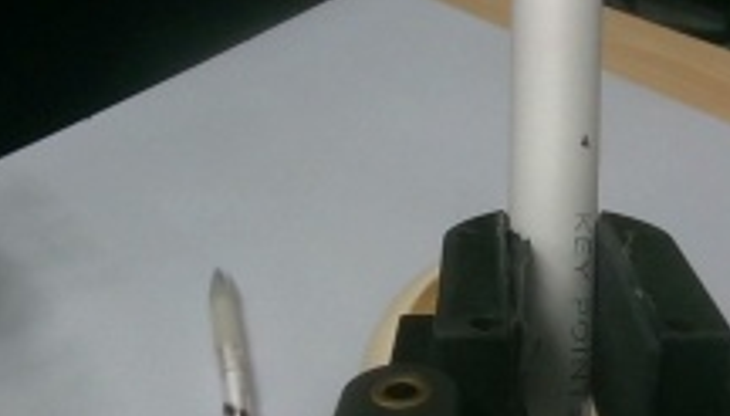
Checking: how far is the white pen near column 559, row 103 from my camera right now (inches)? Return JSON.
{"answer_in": 3.3}
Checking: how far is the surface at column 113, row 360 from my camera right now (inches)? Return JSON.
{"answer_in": 13.9}
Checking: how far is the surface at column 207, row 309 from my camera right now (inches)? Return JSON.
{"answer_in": 14.4}
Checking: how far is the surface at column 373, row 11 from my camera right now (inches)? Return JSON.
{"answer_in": 22.4}
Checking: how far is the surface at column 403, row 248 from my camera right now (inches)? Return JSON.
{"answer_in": 14.5}
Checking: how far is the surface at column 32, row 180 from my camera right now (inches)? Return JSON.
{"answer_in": 18.9}
